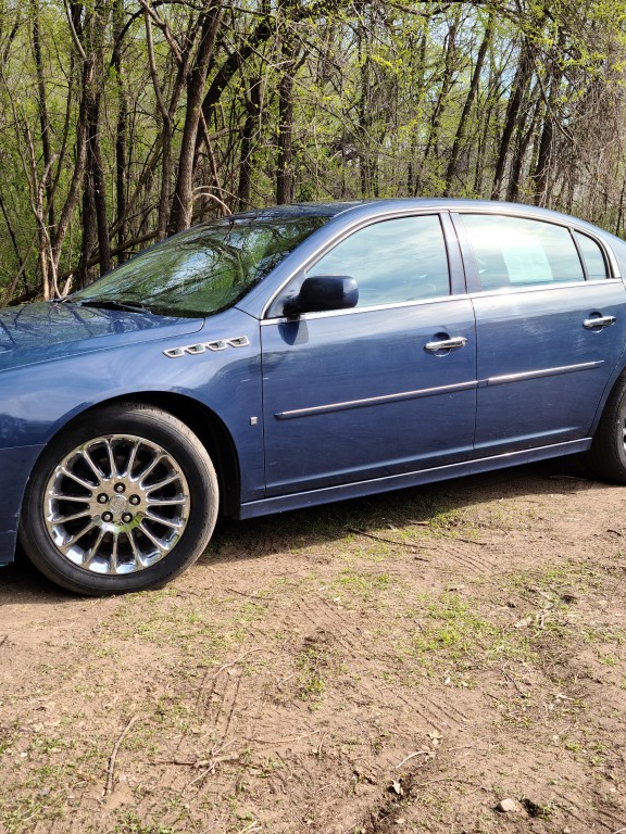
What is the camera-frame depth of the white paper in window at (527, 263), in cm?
447.7
